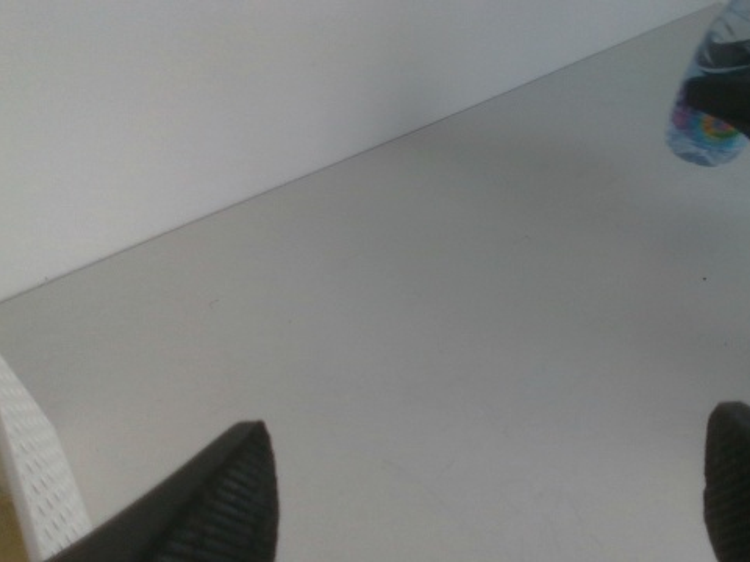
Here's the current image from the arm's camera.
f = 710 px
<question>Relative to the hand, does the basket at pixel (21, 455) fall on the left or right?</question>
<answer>left</answer>
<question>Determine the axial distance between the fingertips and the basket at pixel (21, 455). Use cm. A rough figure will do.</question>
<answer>23 cm ahead.</answer>
